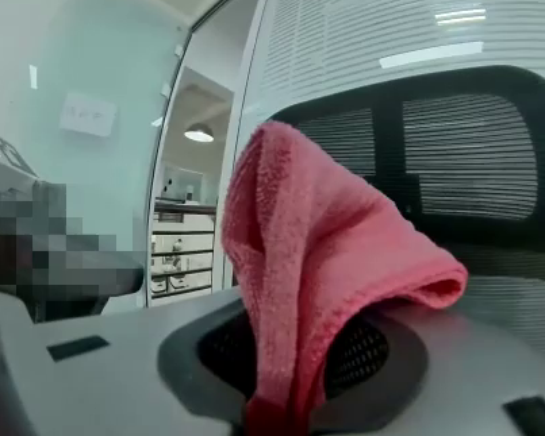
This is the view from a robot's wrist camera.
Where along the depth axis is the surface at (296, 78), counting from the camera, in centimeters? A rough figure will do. 47 centimeters
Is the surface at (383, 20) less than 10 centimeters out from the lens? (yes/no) No
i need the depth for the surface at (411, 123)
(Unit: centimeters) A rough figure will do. 15 centimeters
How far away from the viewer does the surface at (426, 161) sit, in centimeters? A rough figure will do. 15 centimeters
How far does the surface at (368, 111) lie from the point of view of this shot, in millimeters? 178 millimeters
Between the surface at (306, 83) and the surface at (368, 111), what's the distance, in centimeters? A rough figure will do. 36 centimeters
